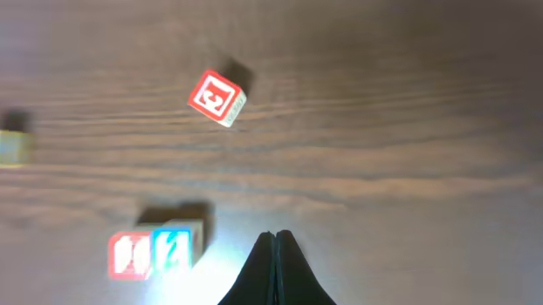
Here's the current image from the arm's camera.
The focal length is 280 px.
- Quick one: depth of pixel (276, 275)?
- 6.8 cm
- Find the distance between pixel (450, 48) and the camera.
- 22.7 cm
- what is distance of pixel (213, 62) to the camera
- 24.0 cm
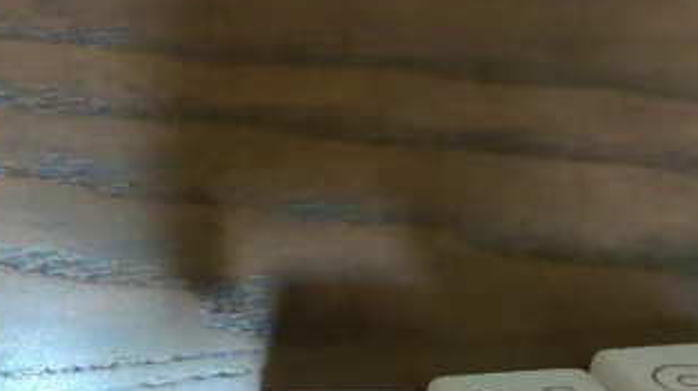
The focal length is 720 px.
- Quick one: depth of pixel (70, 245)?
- 11.3 cm
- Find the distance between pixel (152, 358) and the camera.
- 11.9 cm
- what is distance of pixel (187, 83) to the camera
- 11.2 cm
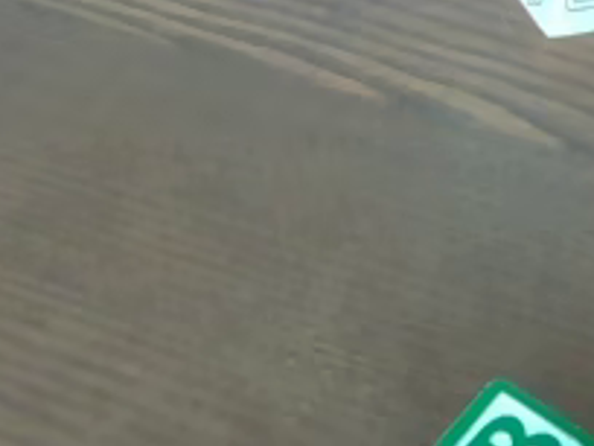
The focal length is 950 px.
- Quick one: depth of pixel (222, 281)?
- 26.9 cm
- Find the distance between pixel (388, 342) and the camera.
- 25.4 cm
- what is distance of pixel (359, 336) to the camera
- 25.6 cm
